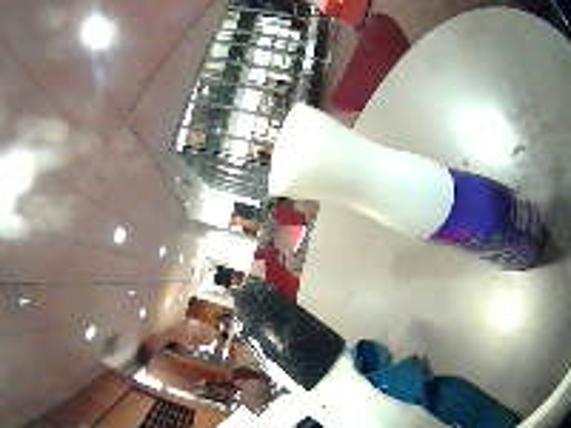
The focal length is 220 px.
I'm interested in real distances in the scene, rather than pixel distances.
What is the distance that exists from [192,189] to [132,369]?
15.791 ft

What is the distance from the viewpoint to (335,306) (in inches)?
20.67

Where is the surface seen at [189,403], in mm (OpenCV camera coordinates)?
(-1592, 3717, 3058)

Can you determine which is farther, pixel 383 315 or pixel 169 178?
pixel 169 178

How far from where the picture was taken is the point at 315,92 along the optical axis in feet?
17.363

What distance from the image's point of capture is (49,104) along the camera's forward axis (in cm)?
120.5

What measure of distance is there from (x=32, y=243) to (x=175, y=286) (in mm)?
4404

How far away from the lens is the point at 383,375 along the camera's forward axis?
25.1 cm

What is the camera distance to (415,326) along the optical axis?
0.900 feet

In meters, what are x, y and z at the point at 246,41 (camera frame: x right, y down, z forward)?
(-0.737, -4.528, 4.758)

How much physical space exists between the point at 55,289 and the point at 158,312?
352.9cm

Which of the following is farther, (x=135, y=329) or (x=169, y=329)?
(x=169, y=329)

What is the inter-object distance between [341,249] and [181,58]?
192.38 inches

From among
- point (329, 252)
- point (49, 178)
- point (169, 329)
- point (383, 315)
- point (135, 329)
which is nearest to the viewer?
point (383, 315)

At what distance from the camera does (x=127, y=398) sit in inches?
95.59

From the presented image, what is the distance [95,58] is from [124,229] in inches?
103.94

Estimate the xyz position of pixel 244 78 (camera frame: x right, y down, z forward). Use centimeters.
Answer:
(-88.0, -343.8, 493.8)

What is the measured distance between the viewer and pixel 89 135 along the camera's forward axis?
1.892 metres

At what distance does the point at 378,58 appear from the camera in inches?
27.56

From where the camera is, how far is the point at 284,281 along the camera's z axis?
1744 mm

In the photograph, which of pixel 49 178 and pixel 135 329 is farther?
pixel 135 329

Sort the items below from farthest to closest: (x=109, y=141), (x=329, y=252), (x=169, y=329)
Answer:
1. (x=169, y=329)
2. (x=109, y=141)
3. (x=329, y=252)

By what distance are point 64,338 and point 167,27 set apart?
5.407 m
